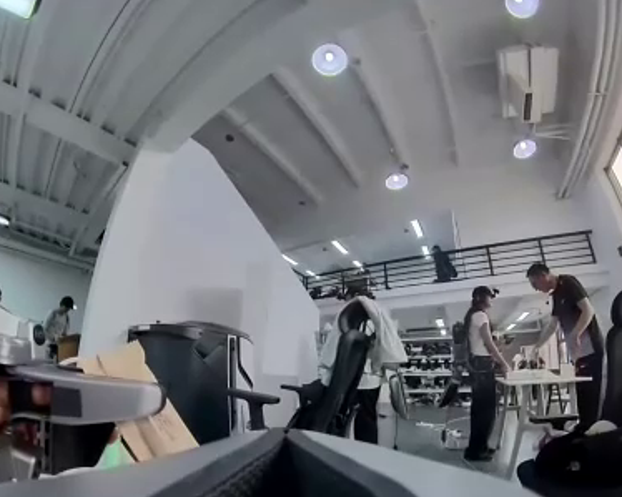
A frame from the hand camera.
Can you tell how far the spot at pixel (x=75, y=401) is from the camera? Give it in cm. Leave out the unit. 9
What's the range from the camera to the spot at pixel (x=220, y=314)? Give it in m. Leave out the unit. 2.72
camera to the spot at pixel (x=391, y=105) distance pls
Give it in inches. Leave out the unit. 196
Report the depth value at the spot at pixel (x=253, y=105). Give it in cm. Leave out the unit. 521
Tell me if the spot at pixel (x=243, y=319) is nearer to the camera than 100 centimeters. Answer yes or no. no
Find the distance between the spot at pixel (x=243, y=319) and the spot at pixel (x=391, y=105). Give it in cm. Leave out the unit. 511
